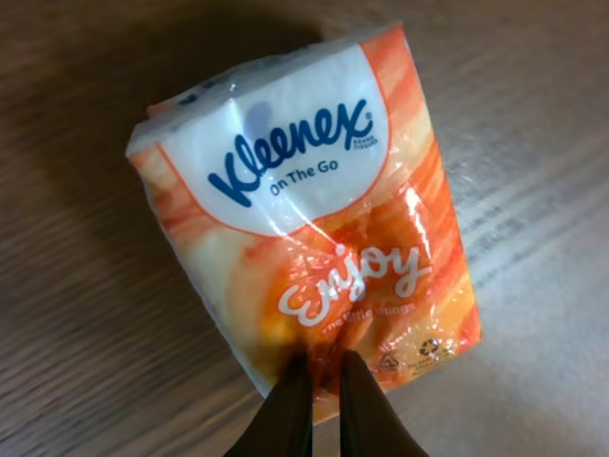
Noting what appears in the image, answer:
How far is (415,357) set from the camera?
0.089 metres

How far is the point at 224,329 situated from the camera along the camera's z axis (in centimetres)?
8.0

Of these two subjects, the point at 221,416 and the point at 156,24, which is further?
the point at 221,416

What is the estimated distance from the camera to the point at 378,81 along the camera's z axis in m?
0.068

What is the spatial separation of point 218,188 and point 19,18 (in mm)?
48

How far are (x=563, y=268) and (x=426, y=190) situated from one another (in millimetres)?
97

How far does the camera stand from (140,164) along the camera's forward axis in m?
0.064

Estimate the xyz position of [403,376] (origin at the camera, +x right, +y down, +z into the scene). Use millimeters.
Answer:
(22, 33, 91)

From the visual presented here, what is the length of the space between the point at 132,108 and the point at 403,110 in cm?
5.3

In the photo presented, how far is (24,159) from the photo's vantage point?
80 millimetres

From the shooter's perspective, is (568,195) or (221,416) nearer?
(221,416)

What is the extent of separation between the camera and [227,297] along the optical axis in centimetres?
7.5

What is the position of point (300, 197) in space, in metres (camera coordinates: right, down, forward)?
(-0.001, -0.005, 0.071)

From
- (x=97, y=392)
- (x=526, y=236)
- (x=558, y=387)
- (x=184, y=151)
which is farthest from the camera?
(x=558, y=387)

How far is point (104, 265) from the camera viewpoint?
0.292ft

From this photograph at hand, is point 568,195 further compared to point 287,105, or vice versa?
point 568,195

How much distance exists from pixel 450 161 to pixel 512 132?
0.023 metres

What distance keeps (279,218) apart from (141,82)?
0.134 feet

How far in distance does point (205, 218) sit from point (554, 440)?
178 millimetres

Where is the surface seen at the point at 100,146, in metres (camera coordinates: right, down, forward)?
(-0.040, -0.016, 0.083)

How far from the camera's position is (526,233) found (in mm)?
131

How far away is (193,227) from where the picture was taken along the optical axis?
0.069 m

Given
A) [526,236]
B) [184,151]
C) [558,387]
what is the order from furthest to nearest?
[558,387], [526,236], [184,151]
